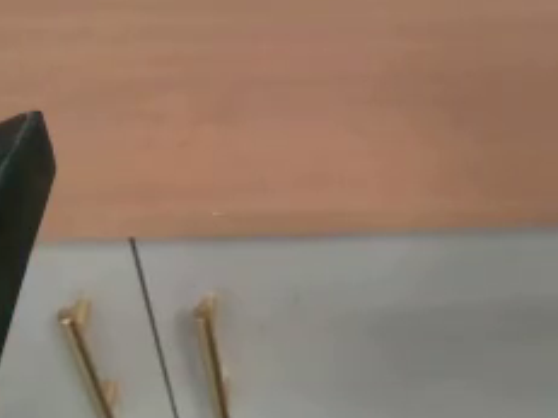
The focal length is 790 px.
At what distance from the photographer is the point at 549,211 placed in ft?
1.319

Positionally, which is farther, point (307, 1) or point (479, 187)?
point (307, 1)

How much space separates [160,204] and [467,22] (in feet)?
0.829

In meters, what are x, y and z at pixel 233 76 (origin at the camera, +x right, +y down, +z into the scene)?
(-0.028, -0.083, 0.484)

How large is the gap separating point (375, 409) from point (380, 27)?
10.88 inches

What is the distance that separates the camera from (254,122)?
0.452 m

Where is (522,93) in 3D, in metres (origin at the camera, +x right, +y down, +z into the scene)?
(0.146, -0.070, 0.465)

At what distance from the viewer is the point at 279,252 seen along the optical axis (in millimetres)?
438

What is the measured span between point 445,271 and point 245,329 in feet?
0.433

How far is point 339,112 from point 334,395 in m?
0.220

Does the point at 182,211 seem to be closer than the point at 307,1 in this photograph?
Yes

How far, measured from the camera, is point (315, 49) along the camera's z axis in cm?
50.4

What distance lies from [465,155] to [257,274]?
5.29 inches

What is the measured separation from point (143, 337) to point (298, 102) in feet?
0.589

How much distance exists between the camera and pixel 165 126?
17.73 inches

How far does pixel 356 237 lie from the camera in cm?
42.8

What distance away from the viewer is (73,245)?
0.432 metres

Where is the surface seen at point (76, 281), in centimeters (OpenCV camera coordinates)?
(-11.7, 4.1, 45.8)

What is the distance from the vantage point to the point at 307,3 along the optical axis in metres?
0.544

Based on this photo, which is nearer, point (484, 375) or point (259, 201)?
point (259, 201)

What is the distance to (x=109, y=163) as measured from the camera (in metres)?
0.429
